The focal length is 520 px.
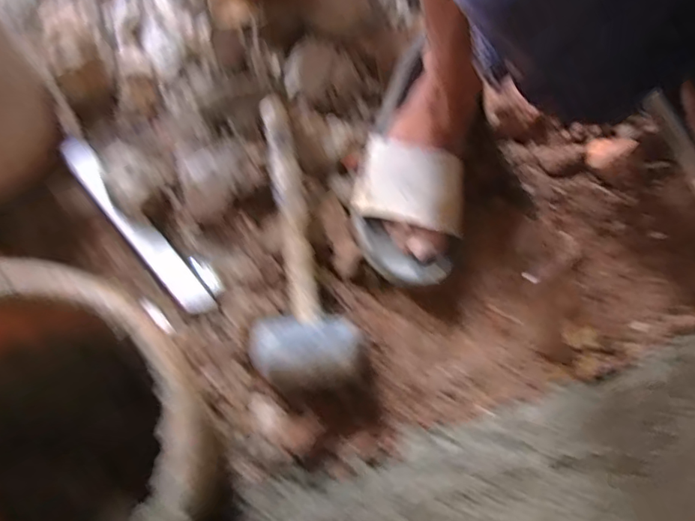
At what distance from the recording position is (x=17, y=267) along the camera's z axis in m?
0.407

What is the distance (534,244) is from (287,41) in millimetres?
376

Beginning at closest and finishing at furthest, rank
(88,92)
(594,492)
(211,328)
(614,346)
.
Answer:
1. (594,492)
2. (614,346)
3. (211,328)
4. (88,92)

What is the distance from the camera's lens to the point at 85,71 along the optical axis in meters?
0.619

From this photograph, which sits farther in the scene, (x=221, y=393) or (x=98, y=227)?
(x=98, y=227)

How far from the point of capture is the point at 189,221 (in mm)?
600

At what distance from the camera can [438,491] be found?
46.2cm

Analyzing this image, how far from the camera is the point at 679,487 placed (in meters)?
0.434

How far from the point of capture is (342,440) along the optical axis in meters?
0.520

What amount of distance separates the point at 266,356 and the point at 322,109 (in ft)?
0.955

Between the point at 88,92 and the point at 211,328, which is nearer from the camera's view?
the point at 211,328

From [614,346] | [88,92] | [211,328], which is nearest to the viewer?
[614,346]

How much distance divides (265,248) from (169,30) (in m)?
0.306

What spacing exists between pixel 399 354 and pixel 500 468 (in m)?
0.147

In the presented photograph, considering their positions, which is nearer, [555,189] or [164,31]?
[555,189]

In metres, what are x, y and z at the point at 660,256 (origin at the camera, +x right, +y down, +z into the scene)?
(0.332, -0.004, 0.508)

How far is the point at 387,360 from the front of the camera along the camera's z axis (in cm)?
53.4

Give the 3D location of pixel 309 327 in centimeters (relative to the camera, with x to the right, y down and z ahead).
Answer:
(-3.4, 6.5, 51.2)

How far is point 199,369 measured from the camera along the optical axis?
0.557m

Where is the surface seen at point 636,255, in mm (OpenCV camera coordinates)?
(306, -5, 511)

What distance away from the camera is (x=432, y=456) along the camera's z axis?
1.581 feet

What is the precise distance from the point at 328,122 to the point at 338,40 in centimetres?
11.1

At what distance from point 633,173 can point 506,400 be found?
278 mm
